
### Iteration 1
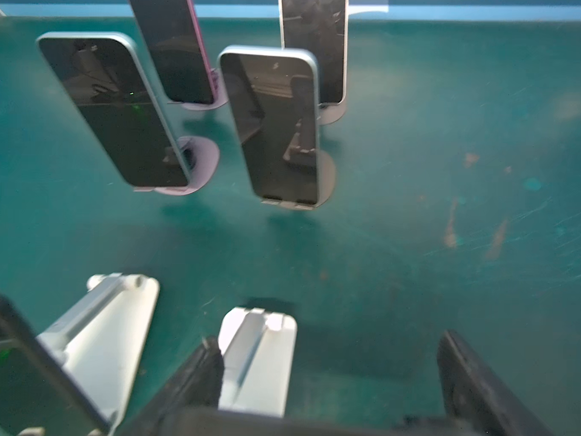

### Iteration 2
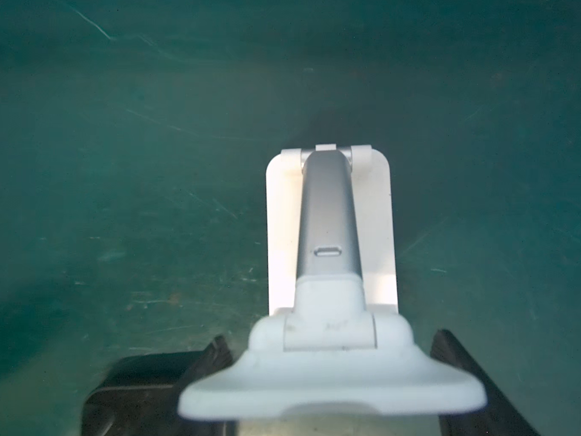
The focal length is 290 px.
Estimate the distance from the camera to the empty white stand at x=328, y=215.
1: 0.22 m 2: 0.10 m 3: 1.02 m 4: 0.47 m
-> 2: 0.10 m
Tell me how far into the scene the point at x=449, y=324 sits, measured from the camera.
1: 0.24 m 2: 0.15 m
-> 2: 0.15 m
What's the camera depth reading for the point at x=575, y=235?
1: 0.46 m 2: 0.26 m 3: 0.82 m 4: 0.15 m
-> 4: 0.15 m
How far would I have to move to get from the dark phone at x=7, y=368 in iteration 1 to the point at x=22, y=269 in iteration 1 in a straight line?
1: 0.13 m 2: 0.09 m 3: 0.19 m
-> 3: 0.19 m
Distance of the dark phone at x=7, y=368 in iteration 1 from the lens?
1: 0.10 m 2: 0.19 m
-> 2: 0.19 m
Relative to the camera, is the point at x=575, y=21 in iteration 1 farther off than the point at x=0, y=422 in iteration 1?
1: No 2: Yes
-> 2: Yes
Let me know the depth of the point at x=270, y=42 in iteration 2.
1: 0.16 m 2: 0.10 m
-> 1: 0.16 m
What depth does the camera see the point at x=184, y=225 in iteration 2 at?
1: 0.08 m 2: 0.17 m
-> 2: 0.17 m
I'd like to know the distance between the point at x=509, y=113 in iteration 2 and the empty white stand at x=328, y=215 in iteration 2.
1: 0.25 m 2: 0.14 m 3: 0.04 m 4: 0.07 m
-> 2: 0.14 m
